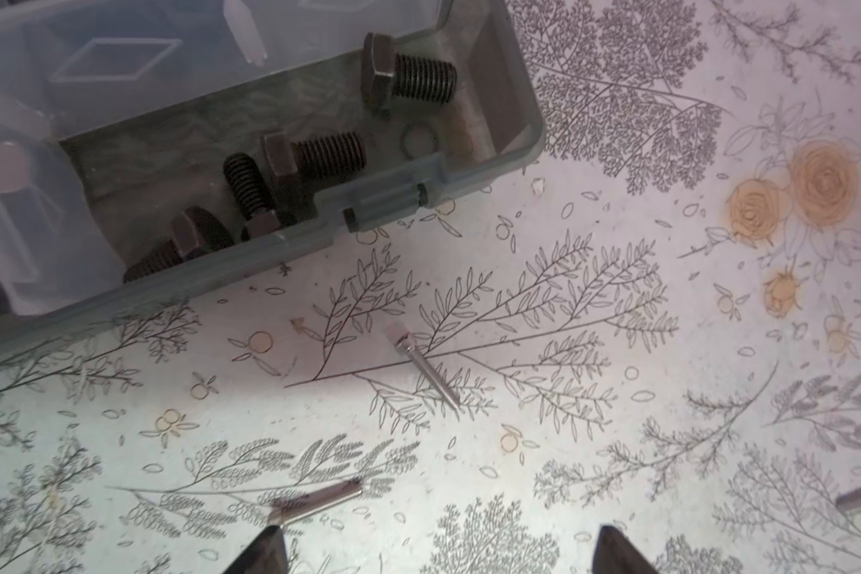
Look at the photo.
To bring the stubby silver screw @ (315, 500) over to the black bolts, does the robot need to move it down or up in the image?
Up
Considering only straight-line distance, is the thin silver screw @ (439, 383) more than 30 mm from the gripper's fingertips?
Yes
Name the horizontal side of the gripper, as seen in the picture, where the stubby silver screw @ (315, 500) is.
Left
